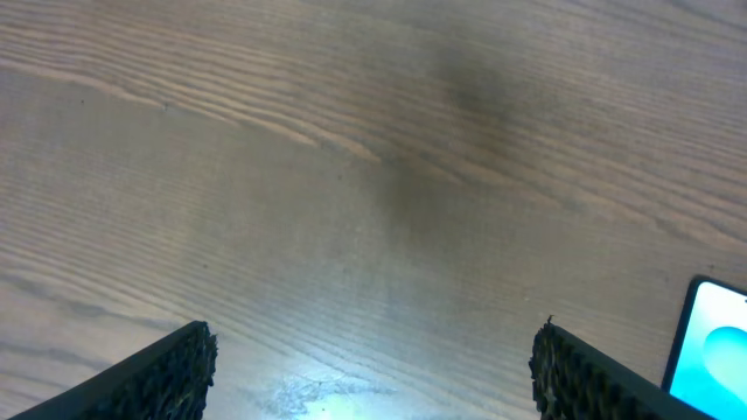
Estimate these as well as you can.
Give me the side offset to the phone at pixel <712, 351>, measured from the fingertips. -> right by 26.0 cm
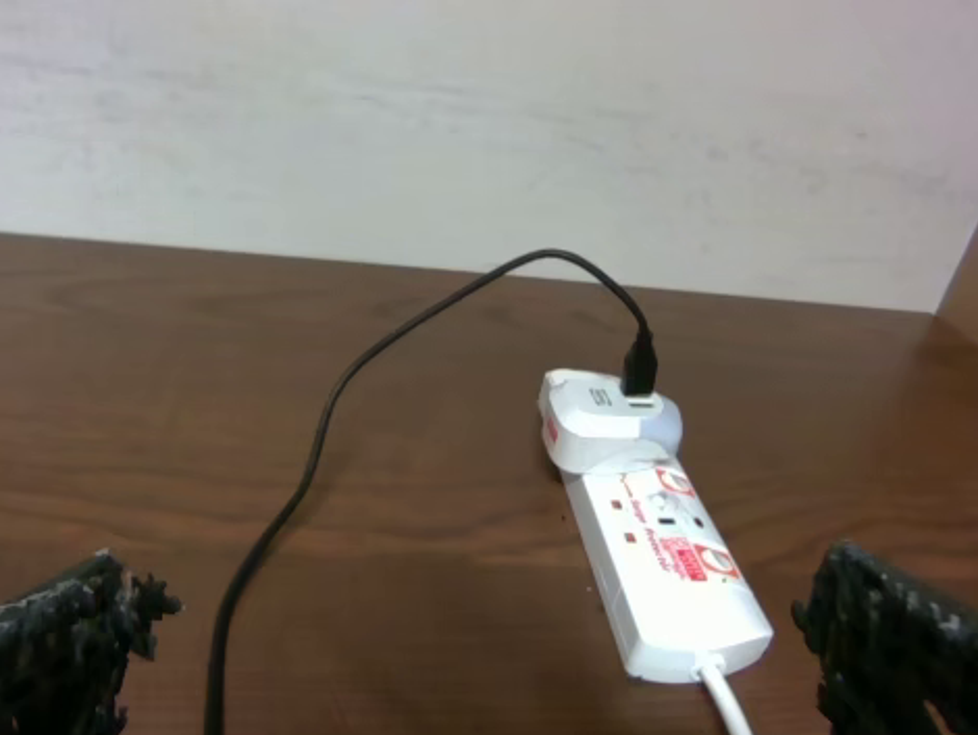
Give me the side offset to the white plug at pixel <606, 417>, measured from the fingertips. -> right by 7.6 cm
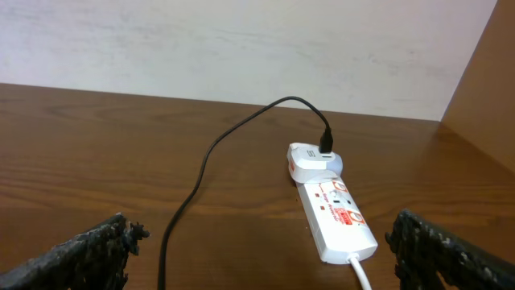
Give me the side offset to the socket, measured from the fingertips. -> right by 9.6 cm
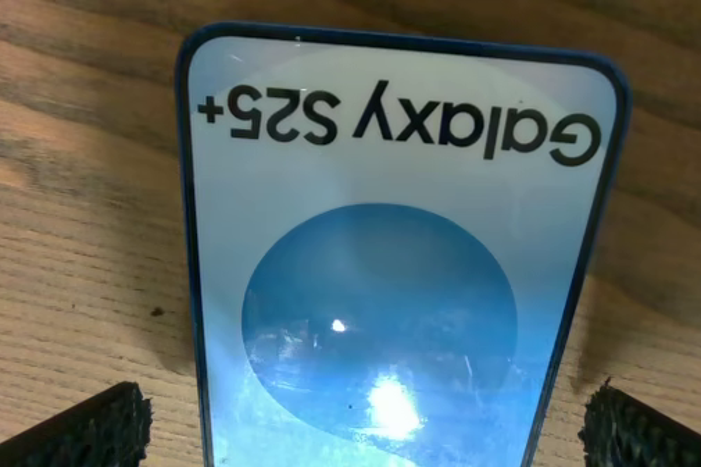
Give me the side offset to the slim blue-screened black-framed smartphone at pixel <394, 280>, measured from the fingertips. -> right by 0.6 cm
